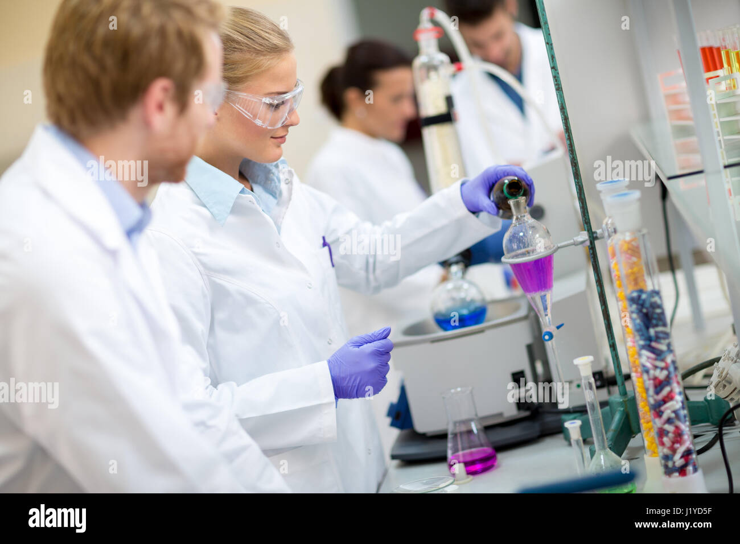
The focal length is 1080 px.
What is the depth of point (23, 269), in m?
1.28
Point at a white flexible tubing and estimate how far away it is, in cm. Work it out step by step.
Pixel: (463, 61)
Edges: (435, 7), (502, 158)
Size in the image = sqrt((502 - 435)^2 + (158 - 7)^2) = 165 px
Actual size: about 37.4 cm
Distance from the camera = focal length * actual size / size in the image = 1080 * 37.4 / 165 = 244.8 cm
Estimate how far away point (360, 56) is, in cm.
314.2
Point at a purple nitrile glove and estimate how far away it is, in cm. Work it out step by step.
Pixel: (487, 182)
Edges: (463, 198), (528, 174)
Size in the image = sqrt((528 - 463)^2 + (198 - 174)^2) = 69 px
Actual size: about 12.0 cm
Distance from the camera = focal length * actual size / size in the image = 1080 * 12.0 / 69 = 187.8 cm
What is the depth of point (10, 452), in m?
1.36
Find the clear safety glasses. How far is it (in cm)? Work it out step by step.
Pixel: (267, 106)
Edges: (229, 103), (297, 105)
Size in the image = sqrt((297 - 229)^2 + (105 - 103)^2) = 68 px
Actual size: about 11.1 cm
Distance from the camera = focal length * actual size / size in the image = 1080 * 11.1 / 68 = 176.3 cm
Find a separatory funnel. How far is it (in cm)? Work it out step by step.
Pixel: (533, 268)
Edges: (516, 198), (560, 382)
Size in the image = sqrt((560 - 516)^2 + (382 - 198)^2) = 189 px
Actual size: about 27.7 cm
Distance from the camera = focal length * actual size / size in the image = 1080 * 27.7 / 189 = 158.3 cm
